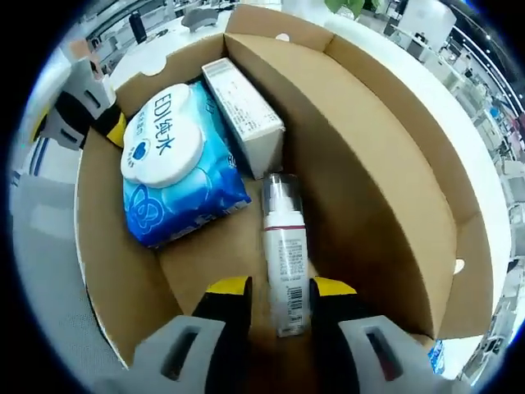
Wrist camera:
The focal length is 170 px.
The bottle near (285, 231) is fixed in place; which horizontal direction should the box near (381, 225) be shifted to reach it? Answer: left
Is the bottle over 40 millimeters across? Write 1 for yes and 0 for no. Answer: 0
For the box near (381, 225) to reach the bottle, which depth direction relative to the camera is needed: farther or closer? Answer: farther
